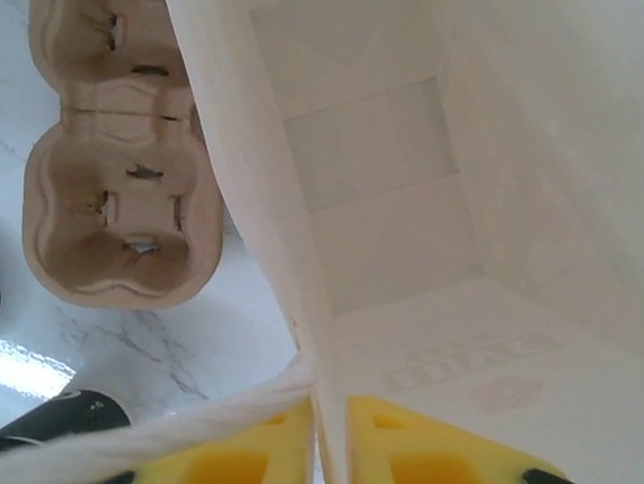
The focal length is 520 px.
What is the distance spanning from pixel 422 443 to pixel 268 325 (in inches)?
10.97

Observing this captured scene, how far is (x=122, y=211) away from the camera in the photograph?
1.053 feet

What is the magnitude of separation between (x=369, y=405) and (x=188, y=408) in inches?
11.54

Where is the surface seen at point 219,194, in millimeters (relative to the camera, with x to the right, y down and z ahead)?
(-56, -26, 285)

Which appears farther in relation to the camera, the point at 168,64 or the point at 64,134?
the point at 168,64

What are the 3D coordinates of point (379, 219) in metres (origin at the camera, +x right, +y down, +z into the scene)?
(0.037, -0.015, 0.331)

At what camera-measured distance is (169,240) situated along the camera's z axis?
32.3 cm

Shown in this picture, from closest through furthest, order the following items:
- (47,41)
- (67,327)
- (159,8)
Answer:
1. (47,41)
2. (159,8)
3. (67,327)

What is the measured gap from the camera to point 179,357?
0.344m

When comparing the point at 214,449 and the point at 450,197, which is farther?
the point at 450,197

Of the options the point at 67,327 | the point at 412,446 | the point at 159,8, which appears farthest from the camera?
the point at 67,327

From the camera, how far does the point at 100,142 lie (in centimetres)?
28.3

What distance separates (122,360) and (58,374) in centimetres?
4.3

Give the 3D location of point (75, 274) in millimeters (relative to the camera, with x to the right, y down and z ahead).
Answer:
(-139, 18, 292)

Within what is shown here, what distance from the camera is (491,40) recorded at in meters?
0.245

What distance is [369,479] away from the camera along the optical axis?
0.207ft

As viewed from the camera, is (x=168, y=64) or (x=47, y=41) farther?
(x=168, y=64)

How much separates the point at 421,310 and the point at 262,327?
0.106 metres

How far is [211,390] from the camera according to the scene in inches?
13.68

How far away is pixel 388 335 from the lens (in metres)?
0.282

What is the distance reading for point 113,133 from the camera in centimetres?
27.8

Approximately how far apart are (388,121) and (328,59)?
2.14 inches

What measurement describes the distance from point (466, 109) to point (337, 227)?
0.106 metres
